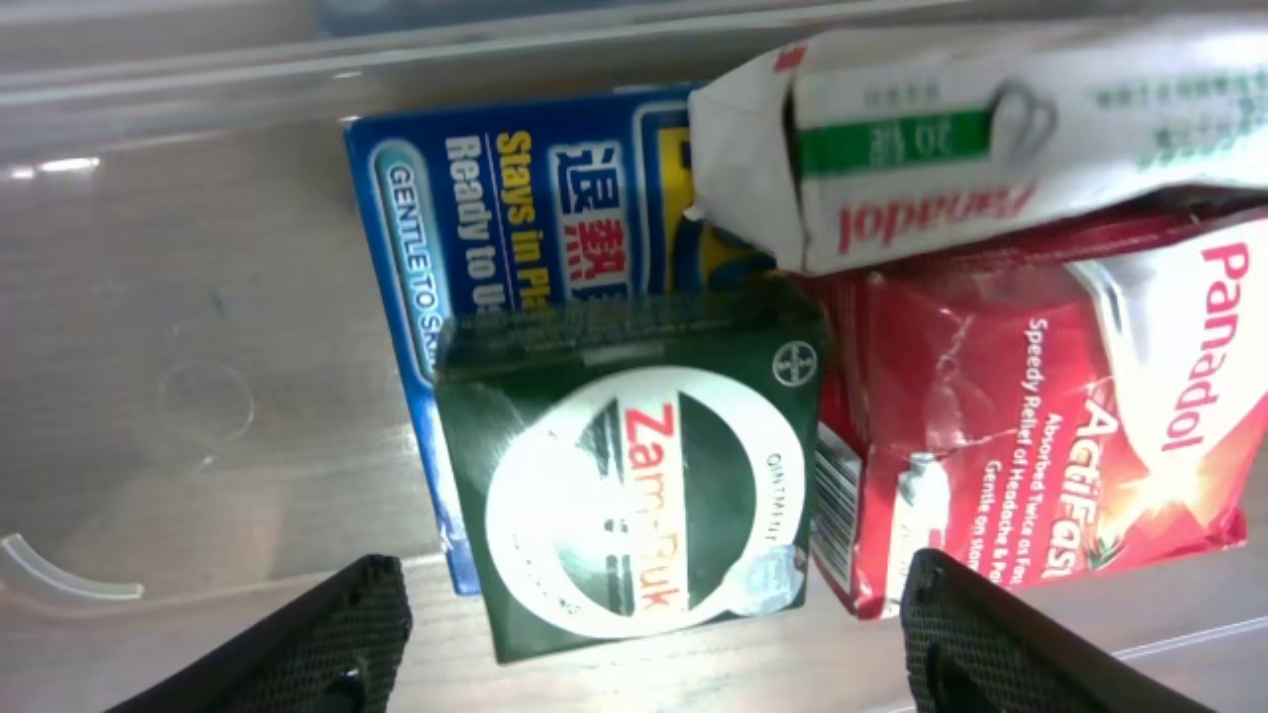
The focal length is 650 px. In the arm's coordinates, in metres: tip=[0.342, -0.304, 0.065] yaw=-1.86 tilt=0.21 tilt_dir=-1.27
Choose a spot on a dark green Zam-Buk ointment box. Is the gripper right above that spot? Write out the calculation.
Dark green Zam-Buk ointment box: at (631, 407)
Where the gripper would land: (619, 529)
Error right in the picture ~ 0.001 m
Error up in the picture ~ 0.023 m
Picture right, in the arm's axes = (cos(yaw), sin(yaw)) = (cos(-1.86), sin(-1.86)) = (-0.285, -0.958)
Picture up, in the arm's axes = (-sin(yaw), cos(yaw)) = (0.958, -0.285)
Move = error right * picture right + error up * picture up = 0.001 * (-0.285, -0.958) + 0.023 * (0.958, -0.285) = (0.022, -0.008) m
Goal = tip + move = (0.342, -0.304) + (0.022, -0.008) = (0.364, -0.312) m
Length of the move = sqrt(0.022**2 + (-0.008)**2) = 0.023 m
Lined up (within 0.02 m)? 0.023 >= 0.02, so no
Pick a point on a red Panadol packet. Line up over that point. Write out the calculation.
Red Panadol packet: at (1045, 403)
Where the gripper would land: (619, 529)
Error right in the picture ~ 0.066 m
Error up in the picture ~ 0.024 m
Picture right, in the arm's axes = (cos(yaw), sin(yaw)) = (cos(-1.86), sin(-1.86)) = (-0.285, -0.958)
Picture up, in the arm's axes = (-sin(yaw), cos(yaw)) = (0.958, -0.285)
Move = error right * picture right + error up * picture up = 0.066 * (-0.285, -0.958) + 0.024 * (0.958, -0.285) = (0.004, -0.070) m
Goal = tip + move = (0.342, -0.304) + (0.004, -0.070) = (0.346, -0.374) m
Length of the move = sqrt(0.004**2 + (-0.070)**2) = 0.070 m
Lined up before moving (within 0.02 m)? 0.070 >= 0.02, so no
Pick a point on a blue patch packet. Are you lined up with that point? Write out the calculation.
Blue patch packet: at (526, 197)
Where the gripper would land: (619, 529)
Error right in the picture ~ -0.013 m
Error up in the picture ~ 0.052 m
Picture right, in the arm's axes = (cos(yaw), sin(yaw)) = (cos(-1.86), sin(-1.86)) = (-0.285, -0.958)
Picture up, in the arm's axes = (-sin(yaw), cos(yaw)) = (0.958, -0.285)
Move = error right * picture right + error up * picture up = -0.013 * (-0.285, -0.958) + 0.052 * (0.958, -0.285) = (0.054, -0.002) m
Goal = tip + move = (0.342, -0.304) + (0.054, -0.002) = (0.396, -0.306) m
Length of the move = sqrt(0.054**2 + (-0.002)**2) = 0.054 m
Lined up (within 0.02 m)? 0.054 >= 0.02, so no
